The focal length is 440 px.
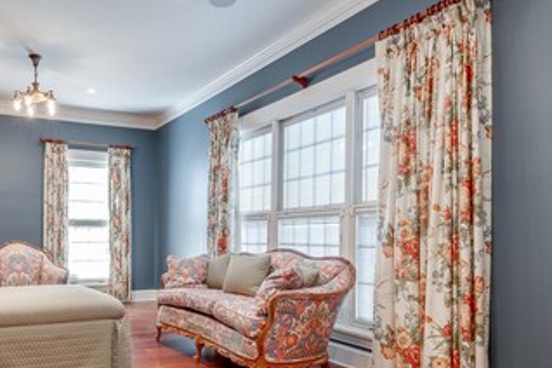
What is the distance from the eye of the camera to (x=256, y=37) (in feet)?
14.4

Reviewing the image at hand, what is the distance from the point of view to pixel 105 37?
160 inches

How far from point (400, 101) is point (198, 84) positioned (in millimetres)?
2892

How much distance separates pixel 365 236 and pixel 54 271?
2.98m

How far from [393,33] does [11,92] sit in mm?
4446

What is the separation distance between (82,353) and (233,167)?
111 inches

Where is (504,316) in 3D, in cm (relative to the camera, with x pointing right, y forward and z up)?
(123, 275, -77)

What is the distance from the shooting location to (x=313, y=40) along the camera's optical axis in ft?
13.7

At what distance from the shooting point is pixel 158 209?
663 centimetres

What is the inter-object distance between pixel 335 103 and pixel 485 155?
4.78 ft

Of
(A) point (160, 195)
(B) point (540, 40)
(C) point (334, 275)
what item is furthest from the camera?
(A) point (160, 195)

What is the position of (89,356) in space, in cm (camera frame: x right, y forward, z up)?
(-117, 248, -108)

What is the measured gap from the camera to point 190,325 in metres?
3.62

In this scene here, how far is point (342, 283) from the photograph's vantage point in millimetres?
3217

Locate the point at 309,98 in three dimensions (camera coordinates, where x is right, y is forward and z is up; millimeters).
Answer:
(232, 4143, 712)

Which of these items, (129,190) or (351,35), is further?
(129,190)

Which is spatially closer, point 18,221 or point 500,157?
point 500,157

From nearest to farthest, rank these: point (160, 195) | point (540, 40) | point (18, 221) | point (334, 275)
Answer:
point (540, 40), point (334, 275), point (18, 221), point (160, 195)

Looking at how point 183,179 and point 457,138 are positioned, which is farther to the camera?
point 183,179

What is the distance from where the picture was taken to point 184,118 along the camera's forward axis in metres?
6.12

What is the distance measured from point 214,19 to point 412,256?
250cm

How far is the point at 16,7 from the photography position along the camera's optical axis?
3390 millimetres

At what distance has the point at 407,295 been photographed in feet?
9.79
